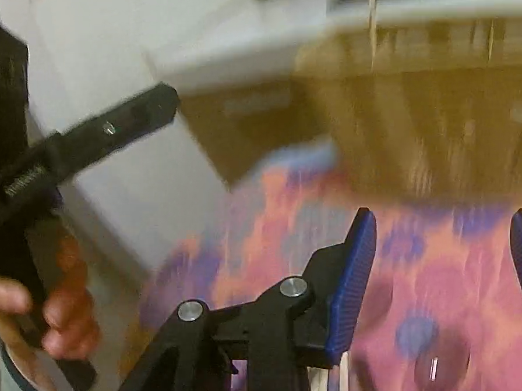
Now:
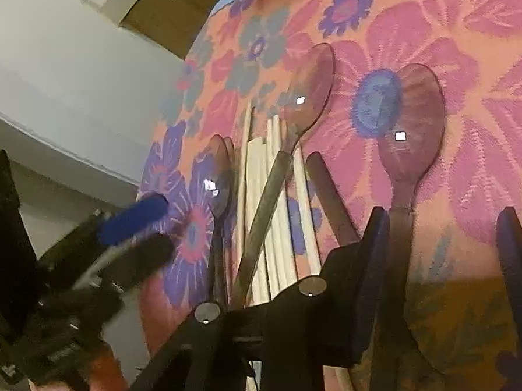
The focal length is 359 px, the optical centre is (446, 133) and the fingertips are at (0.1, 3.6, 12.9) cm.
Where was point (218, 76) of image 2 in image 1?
[268, 236]
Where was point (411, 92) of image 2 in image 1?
[444, 338]
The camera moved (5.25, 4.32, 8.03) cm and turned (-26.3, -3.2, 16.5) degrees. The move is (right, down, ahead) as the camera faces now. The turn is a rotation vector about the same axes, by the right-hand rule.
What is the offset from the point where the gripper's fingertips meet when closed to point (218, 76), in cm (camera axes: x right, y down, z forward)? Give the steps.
Match in image 1: (268, 236)
Lens distortion: too large to triangulate
Estimated depth ≈ 25.2 cm
Right of the camera ≈ -19.0 cm
Down from the camera ≈ -4.8 cm
From the fingertips = (right, down, depth) - fingertips = (-19.0, -4.8, 25.2) - (0.1, 3.6, 12.9) = (-19.1, -8.4, 12.3) cm
Between the fingers? no
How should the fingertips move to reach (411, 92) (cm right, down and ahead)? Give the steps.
Match in image 1: (444, 338)
Lens distortion: too large to triangulate
Estimated depth ≈ 17.1 cm
Right of the camera = (x - centre x) * depth / focal length = (411 - 446) * 17.1 / 359 = -1.7 cm
Down from the camera = (y - centre y) * depth / focal length = (92 - 133) * 17.1 / 359 = -2.0 cm
From the fingertips = (right, down, depth) - fingertips = (-1.7, -2.0, 17.1) - (0.1, 3.6, 12.9) = (-1.8, -5.6, 4.2) cm
Between the fingers? no
